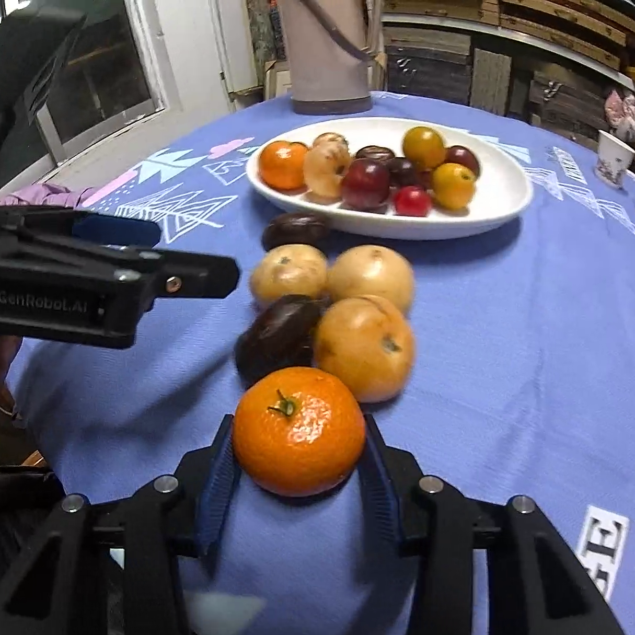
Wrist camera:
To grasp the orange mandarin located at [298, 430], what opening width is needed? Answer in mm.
I'd estimate 43mm.
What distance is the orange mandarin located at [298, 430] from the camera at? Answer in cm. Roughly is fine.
It's about 9cm away.
